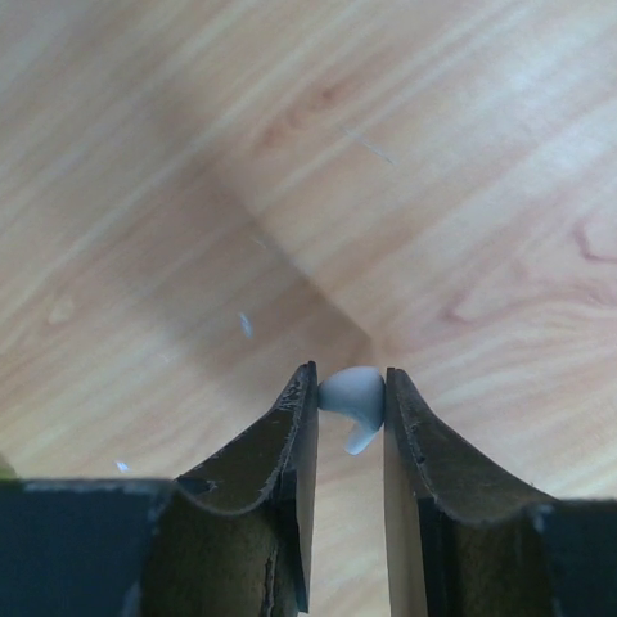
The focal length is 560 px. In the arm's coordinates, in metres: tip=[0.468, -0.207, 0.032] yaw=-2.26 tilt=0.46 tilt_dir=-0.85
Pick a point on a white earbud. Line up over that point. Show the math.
White earbud: at (354, 400)
Spot straight below the gripper: (353, 378)
Gap right in the image ≈ -0.001 m
Gap up in the image ≈ 0.001 m
Image right, in the arm's axes = (cos(yaw), sin(yaw)) = (cos(-2.26), sin(-2.26)) = (-0.636, -0.772)
Image up, in the arm's axes = (-sin(yaw), cos(yaw)) = (0.772, -0.636)
Move = gap right × image right + gap up × image up = -0.001 × (-0.636, -0.772) + 0.001 × (0.772, -0.636) = (0.001, 0.000) m
New position = tip + move = (0.468, -0.207) + (0.001, 0.000) = (0.469, -0.207) m
Length of the move = √(0.001² + 0.000²) = 0.001 m
Lined up to begin with (within 0.02 m)? 0.001 < 0.02, so yes
